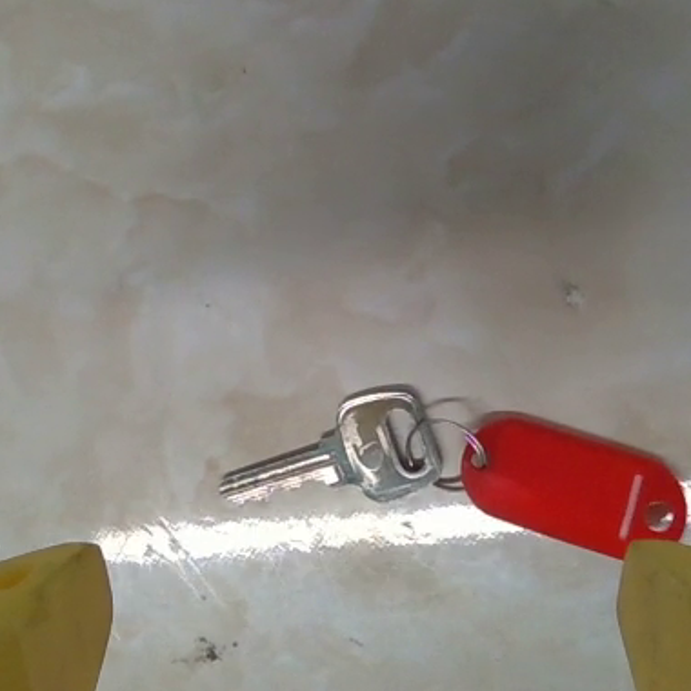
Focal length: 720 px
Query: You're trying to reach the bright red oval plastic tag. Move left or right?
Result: right
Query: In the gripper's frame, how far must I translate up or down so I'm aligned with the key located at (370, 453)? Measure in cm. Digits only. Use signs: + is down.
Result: +2.9
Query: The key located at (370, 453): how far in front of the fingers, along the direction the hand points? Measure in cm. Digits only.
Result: 6.4
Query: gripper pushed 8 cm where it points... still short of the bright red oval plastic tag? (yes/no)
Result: No.
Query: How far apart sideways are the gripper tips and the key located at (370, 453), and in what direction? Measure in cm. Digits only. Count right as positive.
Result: +0.2
